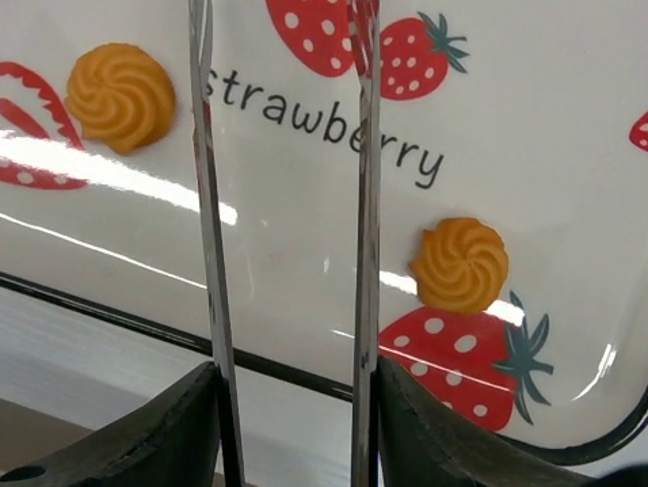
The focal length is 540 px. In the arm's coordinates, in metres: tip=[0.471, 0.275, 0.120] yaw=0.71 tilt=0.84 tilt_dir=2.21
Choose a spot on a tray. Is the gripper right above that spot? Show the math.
Tray: at (523, 143)
Spot straight below the gripper: (291, 339)
Offset right in the image ≈ 0.100 m
Offset up in the image ≈ 0.083 m
Image right, in the arm's axes = (cos(yaw), sin(yaw)) = (cos(0.71), sin(0.71)) = (0.758, 0.652)
Image up, in the arm's axes = (-sin(yaw), cos(yaw)) = (-0.652, 0.758)
Move = offset right · image right + offset up · image up = 0.100 · (0.758, 0.652) + 0.083 · (-0.652, 0.758) = (0.022, 0.128) m
Target = tip + move = (0.471, 0.275) + (0.022, 0.128) = (0.493, 0.403) m
Distance to move = √(0.022² + 0.128²) = 0.130 m
Lined up (within 0.02 m)? 0.130 ≥ 0.02, so no
